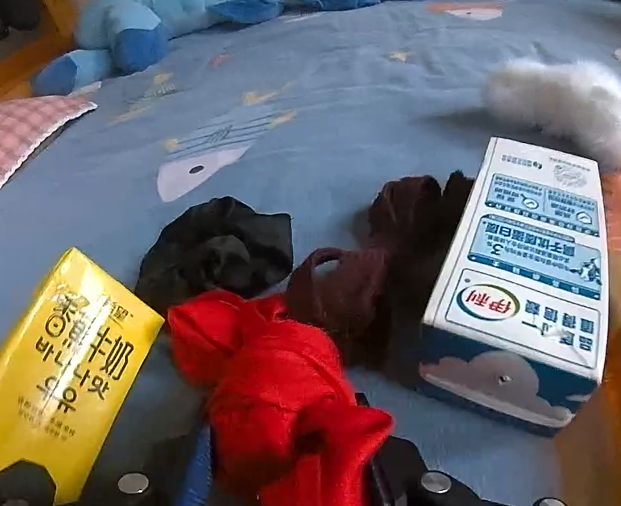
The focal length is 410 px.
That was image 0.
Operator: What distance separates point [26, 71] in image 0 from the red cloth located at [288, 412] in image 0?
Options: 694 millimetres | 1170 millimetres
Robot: 1170 millimetres
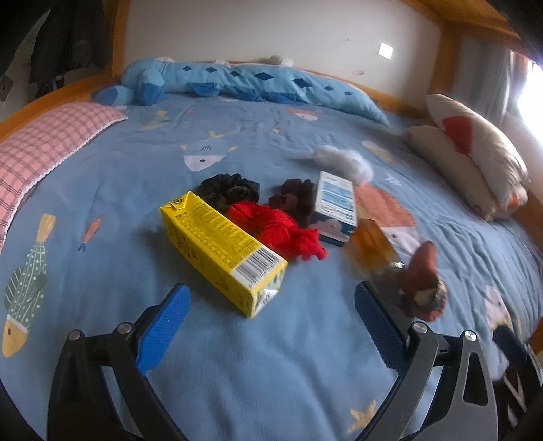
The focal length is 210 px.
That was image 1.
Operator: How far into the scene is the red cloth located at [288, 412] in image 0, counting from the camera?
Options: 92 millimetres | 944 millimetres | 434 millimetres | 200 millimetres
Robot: 92 millimetres
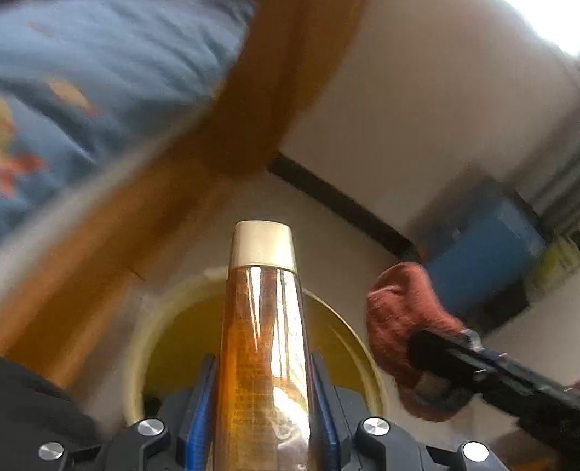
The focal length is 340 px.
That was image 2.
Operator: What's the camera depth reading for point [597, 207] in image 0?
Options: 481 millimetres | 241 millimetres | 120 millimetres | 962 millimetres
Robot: 120 millimetres
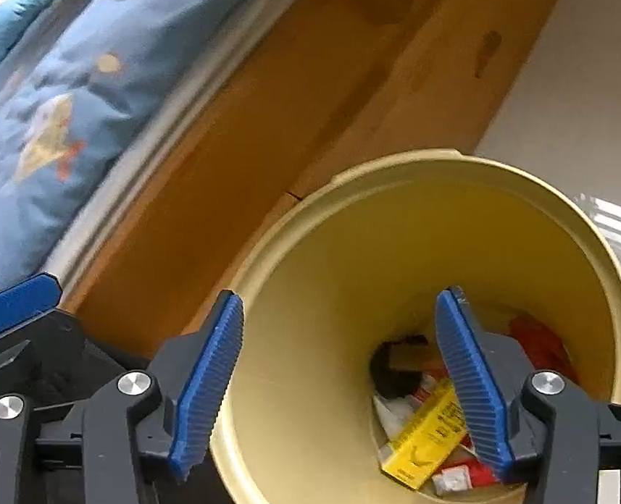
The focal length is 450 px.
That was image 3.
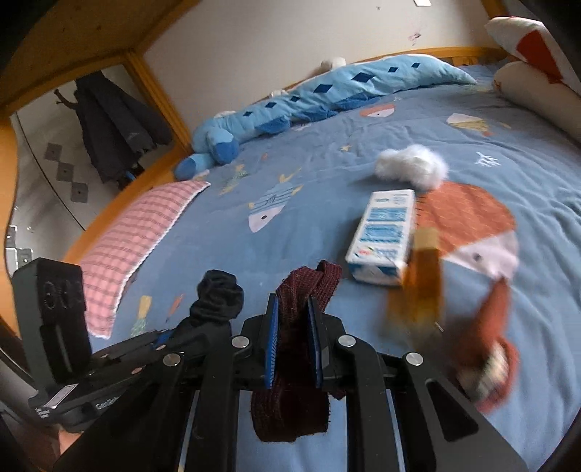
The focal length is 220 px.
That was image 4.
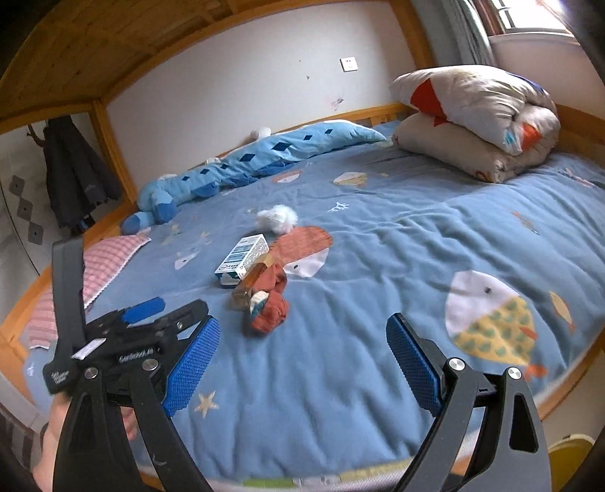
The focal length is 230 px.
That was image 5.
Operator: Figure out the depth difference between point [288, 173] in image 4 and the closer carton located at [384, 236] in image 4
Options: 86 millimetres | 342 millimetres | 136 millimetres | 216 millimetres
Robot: 342 millimetres
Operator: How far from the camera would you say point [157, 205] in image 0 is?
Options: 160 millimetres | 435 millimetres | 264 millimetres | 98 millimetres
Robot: 264 millimetres
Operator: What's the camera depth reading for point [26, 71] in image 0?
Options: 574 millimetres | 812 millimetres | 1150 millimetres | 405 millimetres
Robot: 812 millimetres
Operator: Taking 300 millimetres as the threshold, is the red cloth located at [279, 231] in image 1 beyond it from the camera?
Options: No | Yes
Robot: No
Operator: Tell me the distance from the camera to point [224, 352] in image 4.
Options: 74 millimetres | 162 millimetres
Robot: 74 millimetres
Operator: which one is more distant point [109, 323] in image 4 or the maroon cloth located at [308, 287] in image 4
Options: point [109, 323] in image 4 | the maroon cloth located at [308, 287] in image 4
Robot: point [109, 323] in image 4
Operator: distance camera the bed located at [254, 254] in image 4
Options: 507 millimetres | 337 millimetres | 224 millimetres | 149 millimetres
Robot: 337 millimetres
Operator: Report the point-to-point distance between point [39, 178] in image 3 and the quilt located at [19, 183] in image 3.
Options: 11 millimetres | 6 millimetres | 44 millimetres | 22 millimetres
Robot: 44 millimetres
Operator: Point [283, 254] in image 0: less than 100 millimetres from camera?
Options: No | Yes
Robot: No
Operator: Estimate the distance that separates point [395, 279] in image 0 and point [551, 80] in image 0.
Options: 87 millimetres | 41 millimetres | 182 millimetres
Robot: 182 millimetres
